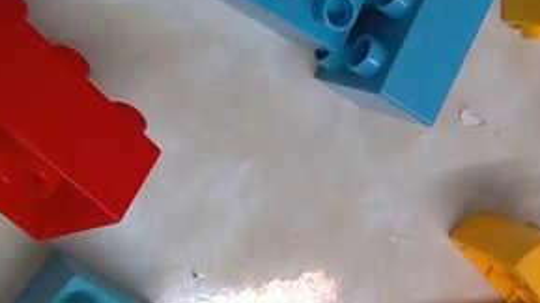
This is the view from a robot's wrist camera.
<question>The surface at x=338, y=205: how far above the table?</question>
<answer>Its height is 0 millimeters.</answer>
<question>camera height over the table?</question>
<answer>It's 175 millimeters up.</answer>
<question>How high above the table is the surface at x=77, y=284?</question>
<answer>It's 19 millimeters up.</answer>
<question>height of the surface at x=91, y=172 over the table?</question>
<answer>It's 34 millimeters up.</answer>
